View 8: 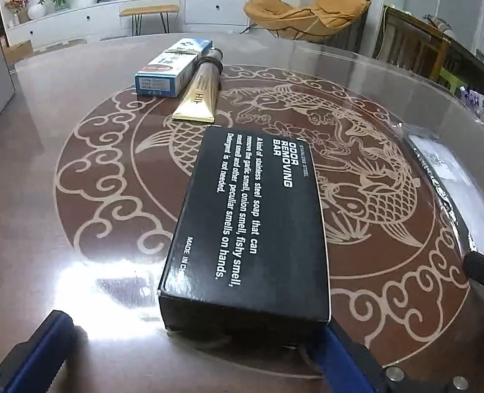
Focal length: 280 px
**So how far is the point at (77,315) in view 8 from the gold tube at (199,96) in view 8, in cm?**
18.0 cm

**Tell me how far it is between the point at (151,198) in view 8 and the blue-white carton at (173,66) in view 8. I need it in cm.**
14.3 cm

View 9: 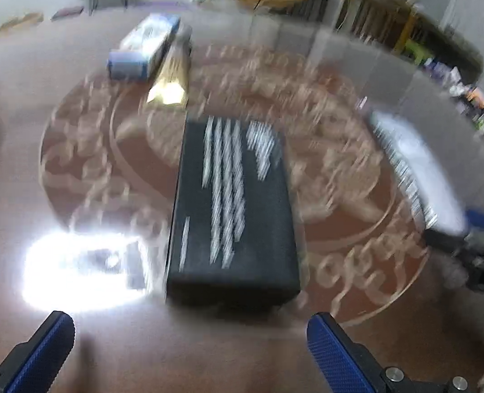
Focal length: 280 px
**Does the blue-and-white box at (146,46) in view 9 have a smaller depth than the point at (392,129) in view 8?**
yes

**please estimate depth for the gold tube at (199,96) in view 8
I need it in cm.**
21.2 cm

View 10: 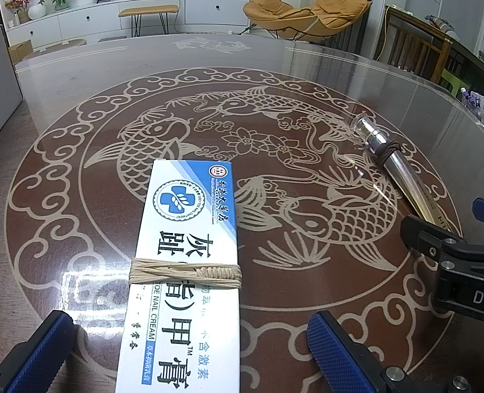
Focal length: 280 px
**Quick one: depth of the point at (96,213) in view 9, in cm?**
13.5 cm

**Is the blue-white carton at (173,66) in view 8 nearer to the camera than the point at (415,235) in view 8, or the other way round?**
the point at (415,235) in view 8

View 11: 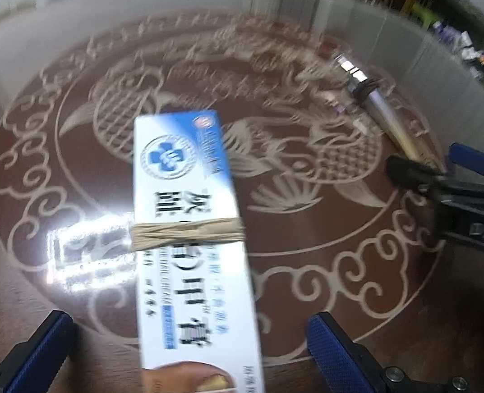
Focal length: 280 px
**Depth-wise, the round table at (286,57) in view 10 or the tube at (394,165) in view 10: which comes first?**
the tube

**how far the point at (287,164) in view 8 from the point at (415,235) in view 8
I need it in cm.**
10.3 cm

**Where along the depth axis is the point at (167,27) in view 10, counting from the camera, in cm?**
217.8 cm

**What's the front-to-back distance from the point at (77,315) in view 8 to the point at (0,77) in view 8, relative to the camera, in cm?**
13.2 cm

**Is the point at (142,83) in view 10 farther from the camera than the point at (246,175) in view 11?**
yes

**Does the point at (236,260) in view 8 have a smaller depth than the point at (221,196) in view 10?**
yes

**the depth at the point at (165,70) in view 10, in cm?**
28.2 cm

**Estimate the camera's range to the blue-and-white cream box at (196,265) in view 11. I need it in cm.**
9.0 cm

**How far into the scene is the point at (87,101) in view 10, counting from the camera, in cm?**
22.3 cm

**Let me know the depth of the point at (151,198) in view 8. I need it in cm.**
14.0 cm

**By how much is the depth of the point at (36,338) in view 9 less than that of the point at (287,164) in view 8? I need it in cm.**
6.1 cm

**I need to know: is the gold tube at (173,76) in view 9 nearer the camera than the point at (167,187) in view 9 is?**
no

